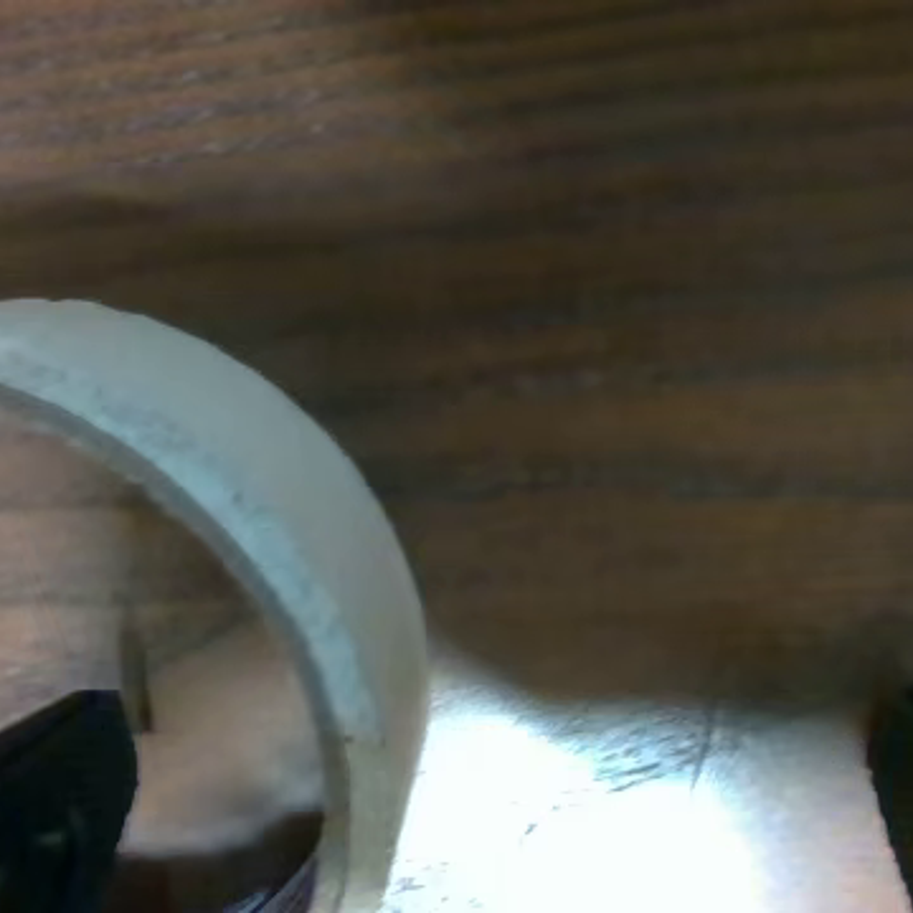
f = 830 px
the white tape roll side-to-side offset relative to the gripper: 1 inch to the left.
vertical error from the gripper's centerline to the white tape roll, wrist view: 2 inches up.
